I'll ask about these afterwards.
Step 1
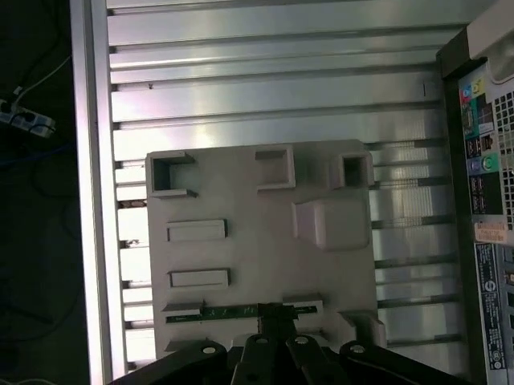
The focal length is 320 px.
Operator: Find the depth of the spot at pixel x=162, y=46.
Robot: 32.4 centimeters
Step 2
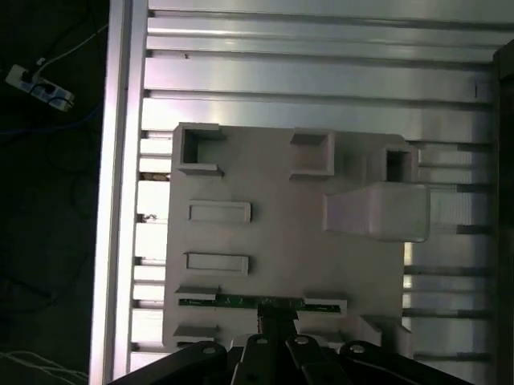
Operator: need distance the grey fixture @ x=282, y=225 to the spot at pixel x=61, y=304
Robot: 112.8 centimeters
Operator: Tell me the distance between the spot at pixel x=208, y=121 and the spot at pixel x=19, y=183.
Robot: 113.1 centimeters
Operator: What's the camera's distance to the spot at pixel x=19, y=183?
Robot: 110.9 centimeters
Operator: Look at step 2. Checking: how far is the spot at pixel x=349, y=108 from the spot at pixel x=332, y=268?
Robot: 15.1 centimeters
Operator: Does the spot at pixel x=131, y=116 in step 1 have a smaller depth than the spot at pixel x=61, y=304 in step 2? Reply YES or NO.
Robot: YES
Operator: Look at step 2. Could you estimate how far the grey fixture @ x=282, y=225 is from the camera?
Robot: 29.0 centimeters
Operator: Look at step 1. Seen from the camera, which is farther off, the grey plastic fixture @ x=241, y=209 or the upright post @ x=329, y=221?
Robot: the grey plastic fixture
